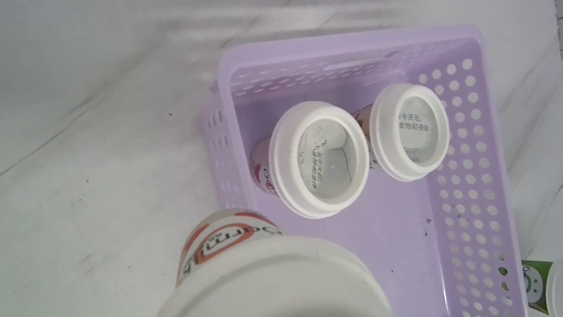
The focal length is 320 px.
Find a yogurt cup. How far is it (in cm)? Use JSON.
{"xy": [309, 164], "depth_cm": 20.6}
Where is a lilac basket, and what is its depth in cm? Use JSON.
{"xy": [430, 232], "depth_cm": 36.2}
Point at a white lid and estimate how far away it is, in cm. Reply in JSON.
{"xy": [401, 96], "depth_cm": 22.7}
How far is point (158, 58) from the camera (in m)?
0.23
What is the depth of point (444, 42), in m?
0.26
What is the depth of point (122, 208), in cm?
21.7
